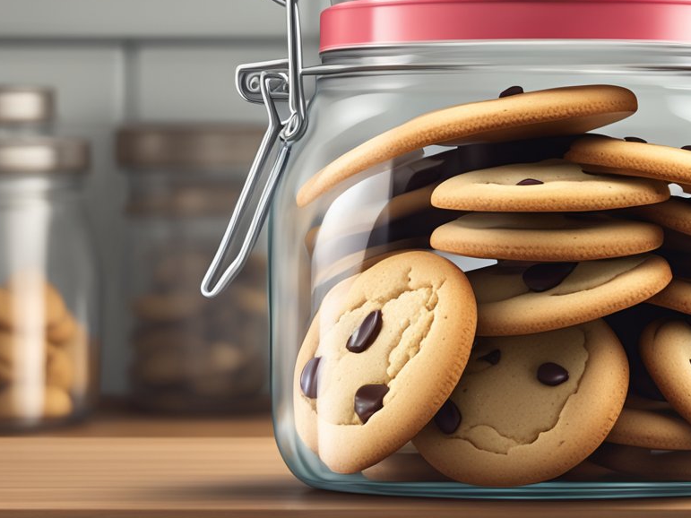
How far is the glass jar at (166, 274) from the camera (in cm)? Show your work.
Opposite edges: (188, 121), (192, 412)
Actual size ~ 11.5 cm
Size in pixels = sqrt((192 - 188)**2 + (412 - 121)**2) = 291 px
Focal length ~ 2660 px
Distance from the camera = focal length * actual size / size in pixels = 2660 * 11.5 / 291 = 105.1 cm
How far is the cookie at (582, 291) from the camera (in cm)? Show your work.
Opposite edges: (476, 300), (671, 282)
Actual size ~ 6.0 cm
Size in pixels = sqrt((671 - 476)**2 + (300 - 282)**2) = 196 px
Distance from the camera = focal length * actual size / size in pixels = 2660 * 6.0 / 196 = 81.4 cm
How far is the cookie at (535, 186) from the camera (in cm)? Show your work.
Opposite edges: (435, 186), (667, 186)
Actual size ~ 7.1 cm
Size in pixels = 667 - 435 = 232 px
Distance from the camera = focal length * actual size / size in pixels = 2660 * 7.1 / 232 = 81.4 cm
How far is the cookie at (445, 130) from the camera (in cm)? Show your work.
Opposite edges: (304, 183), (635, 96)
Actual size ~ 10.7 cm
Size in pixels = sqrt((635 - 304)**2 + (183 - 96)**2) = 342 px
Distance from the camera = focal length * actual size / size in pixels = 2660 * 10.7 / 342 = 83.2 cm
